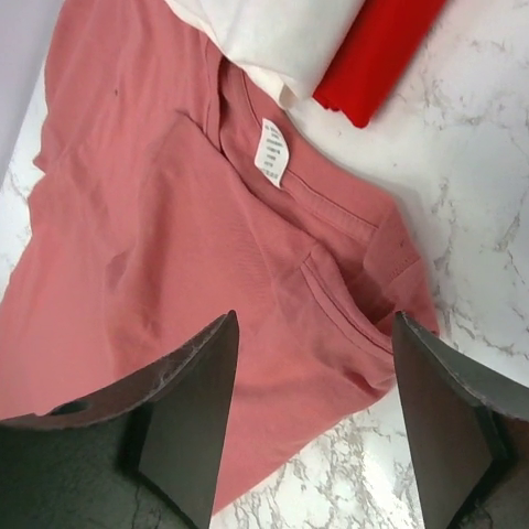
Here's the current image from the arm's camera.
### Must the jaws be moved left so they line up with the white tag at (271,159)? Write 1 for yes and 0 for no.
1

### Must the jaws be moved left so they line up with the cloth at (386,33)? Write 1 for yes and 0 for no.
0

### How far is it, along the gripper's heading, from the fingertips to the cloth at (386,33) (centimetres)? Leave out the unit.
11

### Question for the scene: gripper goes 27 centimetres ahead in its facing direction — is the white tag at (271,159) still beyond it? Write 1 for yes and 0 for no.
0

